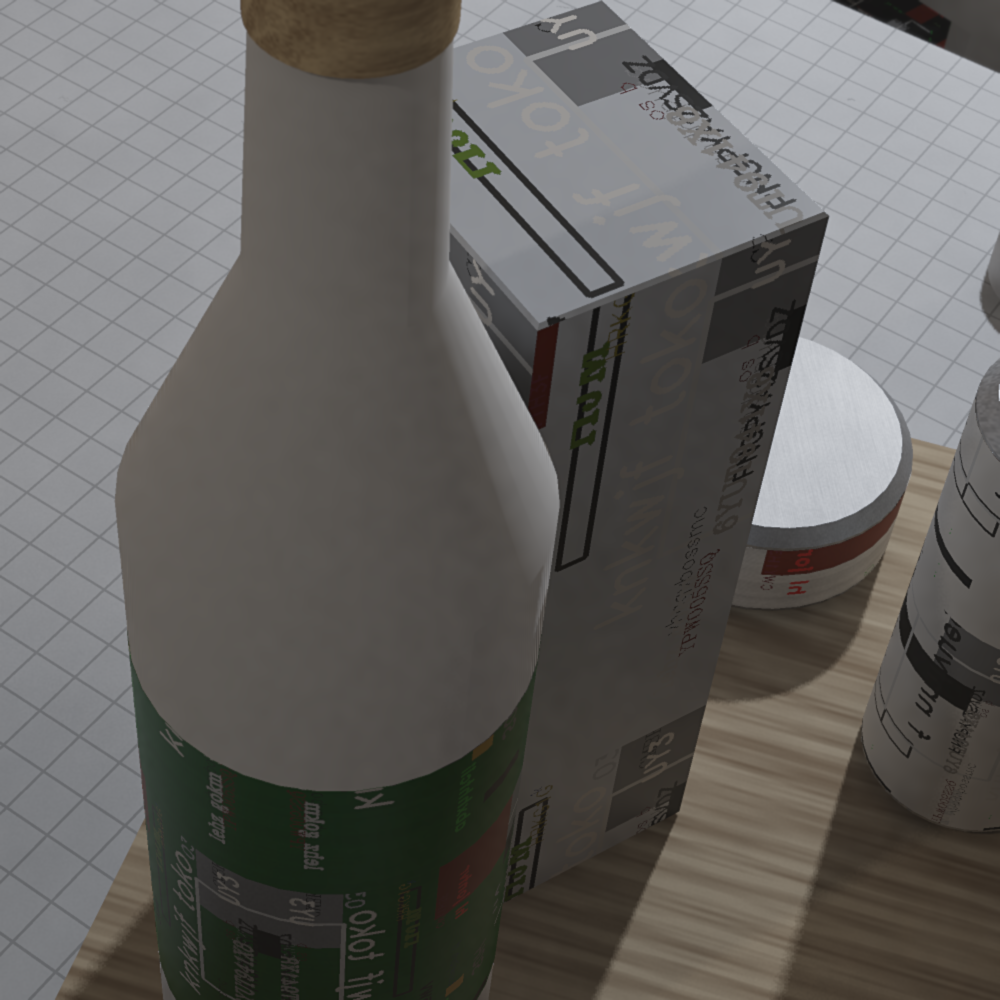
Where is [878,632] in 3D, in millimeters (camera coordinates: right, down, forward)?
(106, 37, 585)

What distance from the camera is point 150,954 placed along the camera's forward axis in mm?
502

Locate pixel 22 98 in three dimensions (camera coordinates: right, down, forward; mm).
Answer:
(-164, -138, 713)

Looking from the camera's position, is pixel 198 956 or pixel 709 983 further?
pixel 709 983

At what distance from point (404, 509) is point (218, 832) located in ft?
0.29

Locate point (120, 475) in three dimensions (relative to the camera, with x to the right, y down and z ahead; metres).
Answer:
(-0.064, -0.004, 0.353)

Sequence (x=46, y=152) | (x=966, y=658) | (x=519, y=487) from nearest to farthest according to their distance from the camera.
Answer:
(x=519, y=487), (x=966, y=658), (x=46, y=152)

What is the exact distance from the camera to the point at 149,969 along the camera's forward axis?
0.50 m

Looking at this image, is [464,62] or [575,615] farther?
[575,615]

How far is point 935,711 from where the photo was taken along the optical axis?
51.1cm

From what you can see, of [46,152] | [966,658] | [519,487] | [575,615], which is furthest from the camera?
[46,152]

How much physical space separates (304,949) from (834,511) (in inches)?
8.91

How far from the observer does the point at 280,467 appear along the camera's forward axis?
31.9cm

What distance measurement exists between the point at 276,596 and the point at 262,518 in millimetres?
13

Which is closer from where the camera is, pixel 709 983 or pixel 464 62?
pixel 464 62

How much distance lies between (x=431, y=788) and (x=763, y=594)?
22.7 centimetres

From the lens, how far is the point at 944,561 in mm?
485

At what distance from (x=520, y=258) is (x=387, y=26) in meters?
0.11

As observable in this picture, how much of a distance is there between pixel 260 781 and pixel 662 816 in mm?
197

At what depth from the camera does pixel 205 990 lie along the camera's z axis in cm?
43.0

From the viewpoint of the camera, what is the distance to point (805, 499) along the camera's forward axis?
0.57 m

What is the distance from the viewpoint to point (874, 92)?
2.464 ft

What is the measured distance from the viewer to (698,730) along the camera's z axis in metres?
0.51
